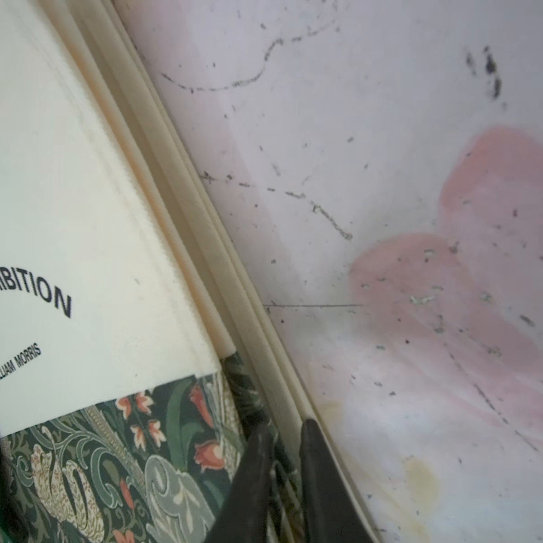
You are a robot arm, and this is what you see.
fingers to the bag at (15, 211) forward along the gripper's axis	63 mm
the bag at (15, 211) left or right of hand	left
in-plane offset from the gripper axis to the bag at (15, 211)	left by 116 mm and up by 49 mm
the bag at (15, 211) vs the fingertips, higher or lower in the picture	higher
